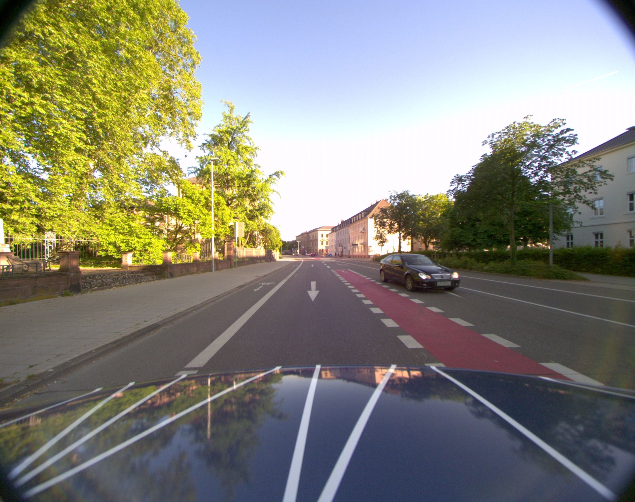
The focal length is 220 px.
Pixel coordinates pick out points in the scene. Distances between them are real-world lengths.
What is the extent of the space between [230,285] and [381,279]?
759 cm

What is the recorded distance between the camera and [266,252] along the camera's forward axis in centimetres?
3598

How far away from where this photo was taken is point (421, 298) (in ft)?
25.5

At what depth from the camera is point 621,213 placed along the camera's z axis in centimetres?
2495

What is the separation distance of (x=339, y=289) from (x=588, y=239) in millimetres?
37736

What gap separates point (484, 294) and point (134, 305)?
11887 millimetres

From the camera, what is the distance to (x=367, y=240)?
61.5 meters

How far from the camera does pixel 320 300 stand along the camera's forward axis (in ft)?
25.1

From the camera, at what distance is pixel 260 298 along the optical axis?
27.1 feet

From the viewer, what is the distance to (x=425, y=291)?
897cm

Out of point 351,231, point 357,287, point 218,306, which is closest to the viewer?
point 218,306

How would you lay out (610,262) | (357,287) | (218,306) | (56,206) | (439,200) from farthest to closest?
(439,200) > (56,206) > (610,262) > (357,287) > (218,306)

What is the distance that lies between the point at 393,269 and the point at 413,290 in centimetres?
116

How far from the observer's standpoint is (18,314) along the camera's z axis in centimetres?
571

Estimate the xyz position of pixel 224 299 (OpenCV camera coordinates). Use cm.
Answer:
(-346, 169, 817)

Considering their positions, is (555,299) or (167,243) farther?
(167,243)

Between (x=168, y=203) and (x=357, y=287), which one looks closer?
(x=357, y=287)

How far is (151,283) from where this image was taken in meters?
11.0

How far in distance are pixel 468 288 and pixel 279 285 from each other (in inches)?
346

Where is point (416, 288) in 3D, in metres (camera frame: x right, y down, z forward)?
(3.71, 1.31, 8.47)

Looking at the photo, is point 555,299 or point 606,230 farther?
point 606,230

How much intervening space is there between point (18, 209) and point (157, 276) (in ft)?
39.3

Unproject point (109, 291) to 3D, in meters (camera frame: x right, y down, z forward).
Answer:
(-8.23, 1.48, 8.77)
